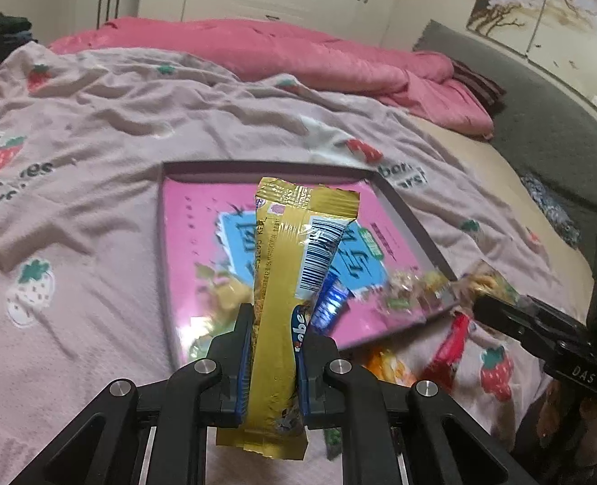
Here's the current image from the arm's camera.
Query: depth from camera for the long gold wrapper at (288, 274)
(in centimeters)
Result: Around 9.3 centimeters
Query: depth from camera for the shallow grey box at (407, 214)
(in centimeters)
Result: Around 36.1 centimeters
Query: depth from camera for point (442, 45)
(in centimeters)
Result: Around 146.9 centimeters
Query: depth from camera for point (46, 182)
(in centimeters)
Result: Around 20.7 centimeters
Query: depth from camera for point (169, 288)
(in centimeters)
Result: Around 20.5 centimeters
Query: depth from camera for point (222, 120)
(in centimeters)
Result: Around 39.0 centimeters
